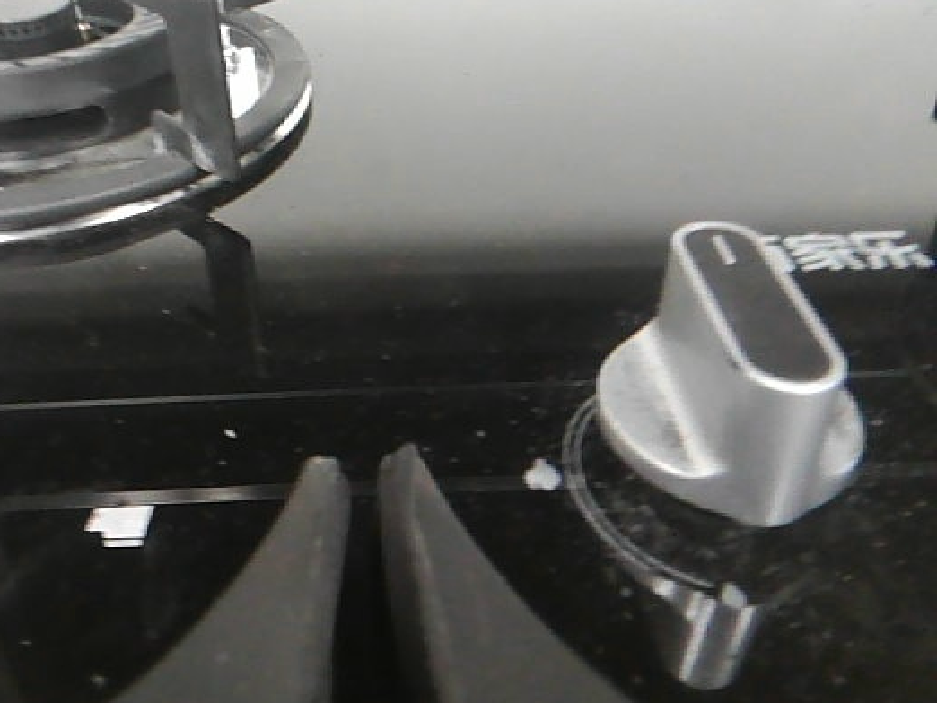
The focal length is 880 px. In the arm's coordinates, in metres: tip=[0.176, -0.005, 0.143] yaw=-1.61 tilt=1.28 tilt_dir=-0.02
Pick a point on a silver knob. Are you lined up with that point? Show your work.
Silver knob: at (735, 372)
Where the gripper would land, going straight down: (364, 648)
Error right in the picture ≈ 0.055 m
Error up in the picture ≈ 0.021 m
Picture right, in the arm's axes = (cos(yaw), sin(yaw)) = (cos(-1.61), sin(-1.61)) = (-0.039, -0.999)
Picture up, in the arm's axes = (-sin(yaw), cos(yaw)) = (0.999, -0.039)
Move = error right × picture right + error up × picture up = 0.055 × (-0.039, -0.999) + 0.021 × (0.999, -0.039) = (0.019, -0.056) m
Target = tip + move = (0.176, -0.005) + (0.019, -0.056) = (0.195, -0.061) m
Length of the move = √(0.019² + (-0.056)²) = 0.059 m
Lined up (within 0.02 m)? 0.059 ≥ 0.02, so no
